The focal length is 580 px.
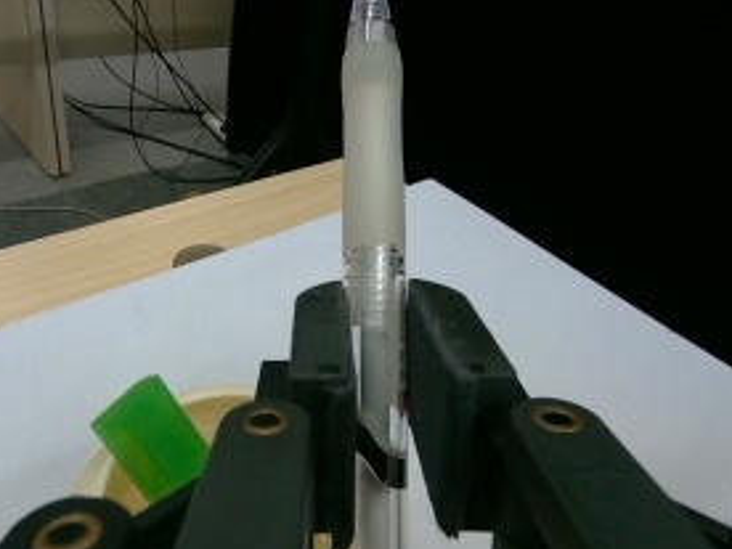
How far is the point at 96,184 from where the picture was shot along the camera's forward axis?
164.3cm

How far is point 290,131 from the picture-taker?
143.0cm

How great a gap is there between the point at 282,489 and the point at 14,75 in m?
1.90

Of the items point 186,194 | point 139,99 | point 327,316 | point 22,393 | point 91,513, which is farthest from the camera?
point 139,99

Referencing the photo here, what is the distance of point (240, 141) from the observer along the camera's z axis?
1627 millimetres

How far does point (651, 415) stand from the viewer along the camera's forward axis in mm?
380

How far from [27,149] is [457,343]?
6.461 ft

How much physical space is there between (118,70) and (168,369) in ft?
6.63

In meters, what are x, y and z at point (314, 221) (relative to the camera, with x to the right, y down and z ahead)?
(-0.043, -0.044, 0.474)

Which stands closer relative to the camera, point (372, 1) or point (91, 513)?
point (91, 513)

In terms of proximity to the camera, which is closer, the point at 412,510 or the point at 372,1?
the point at 372,1

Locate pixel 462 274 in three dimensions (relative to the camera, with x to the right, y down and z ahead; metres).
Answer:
(0.075, 0.000, 0.459)

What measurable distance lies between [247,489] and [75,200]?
1.73m

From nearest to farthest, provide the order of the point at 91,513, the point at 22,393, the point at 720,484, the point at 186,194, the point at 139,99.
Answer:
the point at 91,513 → the point at 22,393 → the point at 720,484 → the point at 186,194 → the point at 139,99

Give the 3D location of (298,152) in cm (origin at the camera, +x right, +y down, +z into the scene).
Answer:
(-17.4, -30.9, 145.4)

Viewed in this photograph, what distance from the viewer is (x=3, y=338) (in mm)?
310

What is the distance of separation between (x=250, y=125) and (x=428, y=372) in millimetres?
1575

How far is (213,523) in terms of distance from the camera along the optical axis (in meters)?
0.05

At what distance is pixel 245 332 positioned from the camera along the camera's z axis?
0.36m

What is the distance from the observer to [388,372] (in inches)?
3.34

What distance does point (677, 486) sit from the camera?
1.111 ft

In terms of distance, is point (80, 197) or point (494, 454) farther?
point (80, 197)

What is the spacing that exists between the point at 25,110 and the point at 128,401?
1.78 metres
